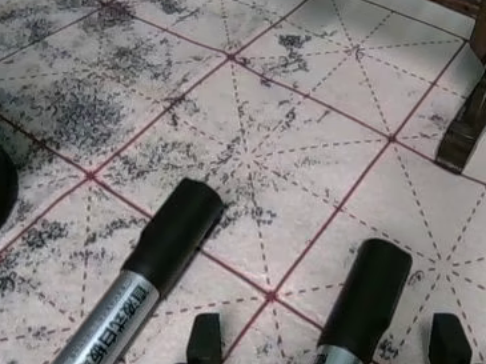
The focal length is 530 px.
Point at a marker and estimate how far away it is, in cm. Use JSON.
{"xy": [169, 238], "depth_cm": 20.1}
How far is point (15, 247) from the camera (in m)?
0.213
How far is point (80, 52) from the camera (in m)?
0.295
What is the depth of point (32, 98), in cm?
27.0
